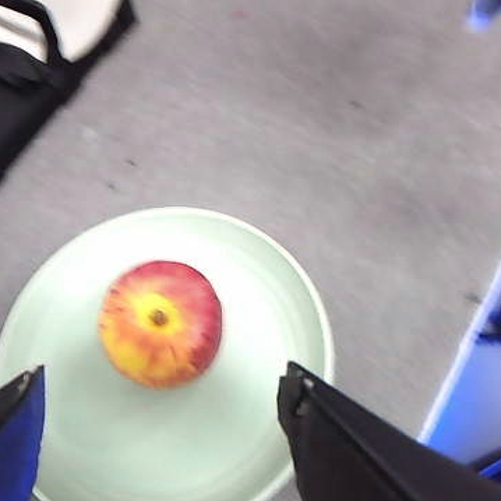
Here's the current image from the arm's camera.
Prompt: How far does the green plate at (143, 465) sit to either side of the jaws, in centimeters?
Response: For the green plate at (143, 465): 1.2 centimeters left.

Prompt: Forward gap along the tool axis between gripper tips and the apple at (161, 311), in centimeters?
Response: 18.4 centimeters forward.

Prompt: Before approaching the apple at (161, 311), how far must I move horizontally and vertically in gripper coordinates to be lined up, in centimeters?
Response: The gripper should go 0.1 centimeters left and 7.0 centimeters down.

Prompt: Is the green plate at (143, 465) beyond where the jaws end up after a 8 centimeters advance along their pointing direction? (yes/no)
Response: yes

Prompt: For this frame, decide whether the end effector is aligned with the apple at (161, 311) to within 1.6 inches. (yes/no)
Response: no

